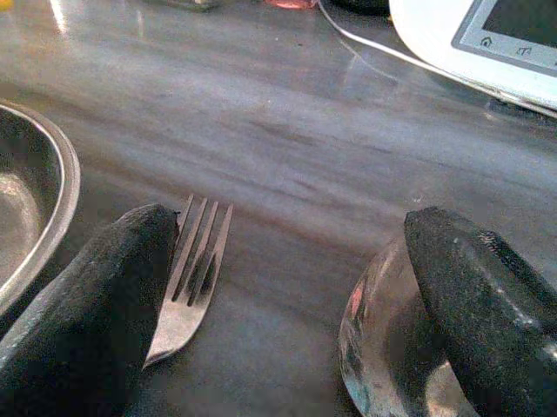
How far is point <126, 387> away from the fork tines located at <196, 261> (cm)? Reply in plain English. Roughly 6.8 cm in a straight line.
What's the depth to the spoon bowl located at <383, 356> (cm)? Reply in plain English. 11.0 cm or so.
how far away is the spoon bowl located at <383, 356> from point <281, 338>
Use cm. Reply in plain English. The distance is about 3.3 cm.
Is the fork tines located at <196, 261> or is point <230, 20> the farther one from the camera? Reply in plain English. Point <230, 20> is more distant.
Q: distance between point <446, 202> and point <523, 236> (cm)? Reply in plain English. Around 3.6 cm, point to point.
Would point <126, 387> be more than 10 cm from the camera in this shot? Return a boolean. False
camera to point <523, 236> distance pls
Use cm. Reply in plain English. Around 16.3 cm.
Under 20 cm from the camera, point <281, 338>? Return a boolean. True
